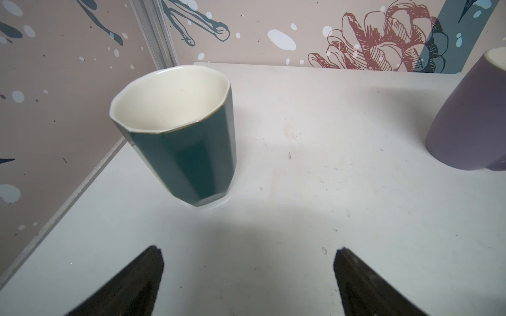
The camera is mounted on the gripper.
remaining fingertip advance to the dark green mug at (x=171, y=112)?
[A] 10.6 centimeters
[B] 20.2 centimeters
[A]

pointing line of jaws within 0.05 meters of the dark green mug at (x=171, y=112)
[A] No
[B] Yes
[A]

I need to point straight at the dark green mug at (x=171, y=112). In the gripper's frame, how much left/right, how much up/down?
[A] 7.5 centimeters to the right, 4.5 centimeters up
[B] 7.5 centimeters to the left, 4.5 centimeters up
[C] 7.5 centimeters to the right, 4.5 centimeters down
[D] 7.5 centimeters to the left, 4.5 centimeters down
[B]

